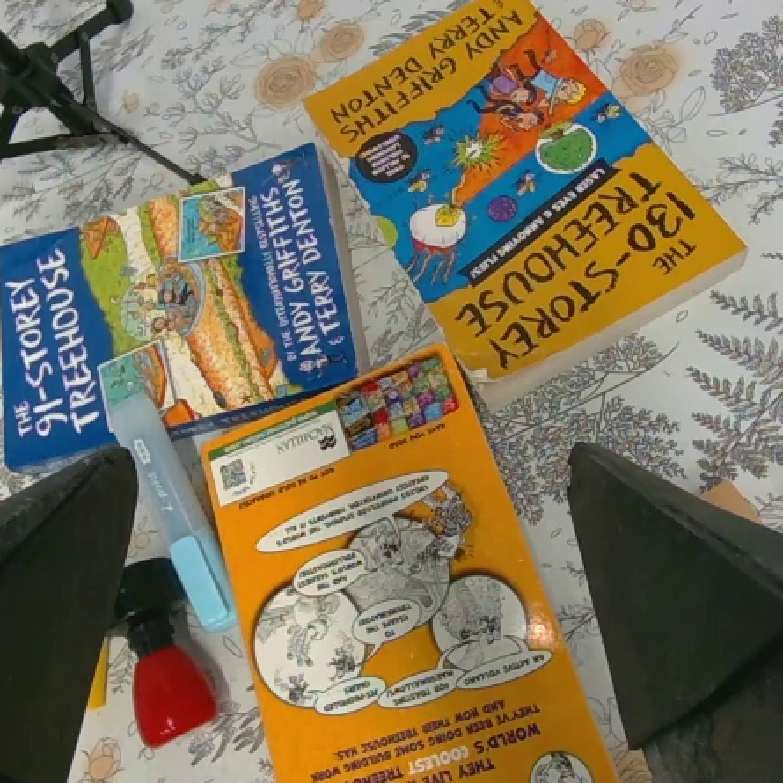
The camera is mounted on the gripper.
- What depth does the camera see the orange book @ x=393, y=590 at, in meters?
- approximately 0.32 m
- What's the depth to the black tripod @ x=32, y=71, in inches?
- approximately 16 in
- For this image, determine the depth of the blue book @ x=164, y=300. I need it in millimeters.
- approximately 397 mm
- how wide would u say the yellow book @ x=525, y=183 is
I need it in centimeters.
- approximately 13 cm
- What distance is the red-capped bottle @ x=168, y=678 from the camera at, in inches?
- approximately 13 in
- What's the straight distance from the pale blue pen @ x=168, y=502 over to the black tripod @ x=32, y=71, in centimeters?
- approximately 25 cm
